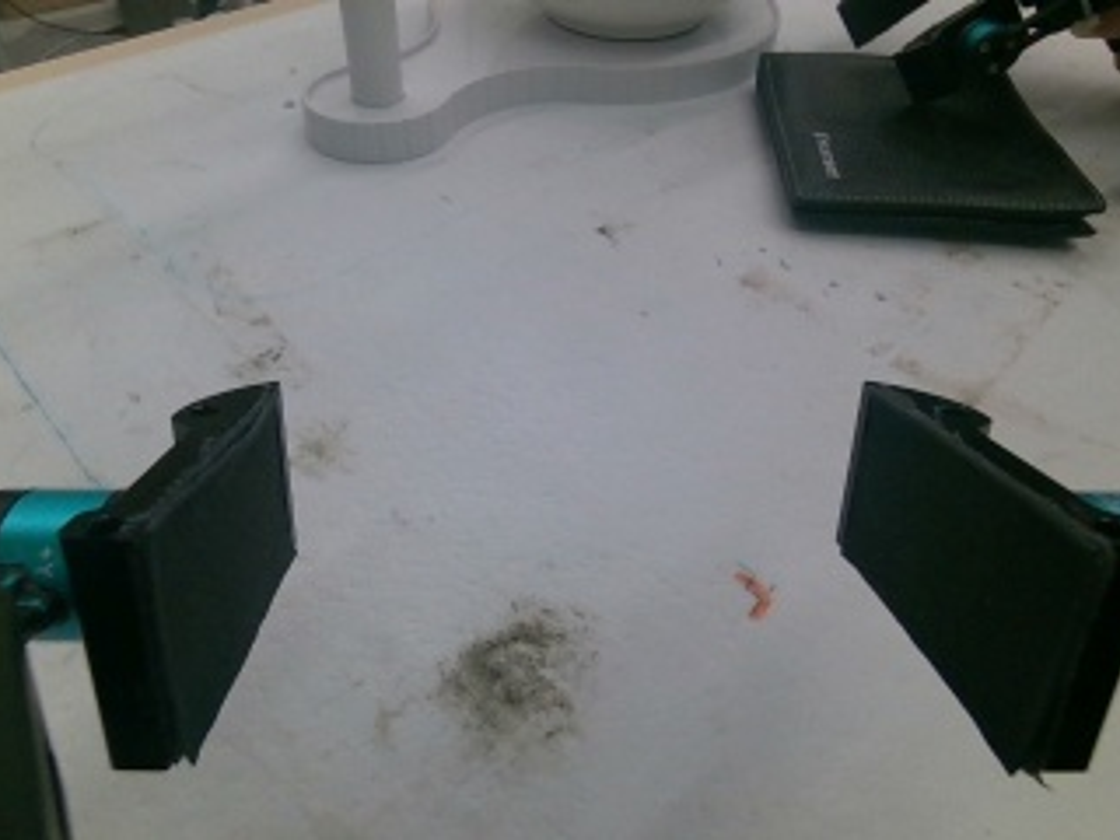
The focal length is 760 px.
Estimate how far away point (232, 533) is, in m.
0.086
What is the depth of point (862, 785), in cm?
13.4
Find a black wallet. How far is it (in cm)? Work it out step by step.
Location: (950, 166)
Opposite edges: (771, 138), (1062, 152)
Span in the image = √((1062 - 771)² + (152 - 138)²) = 291 px
Actual span ≈ 10.1 cm
Depth = focal length · actual span / span in the image = 760 · 10.1 / 291 = 26.4 cm
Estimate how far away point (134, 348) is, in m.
0.213
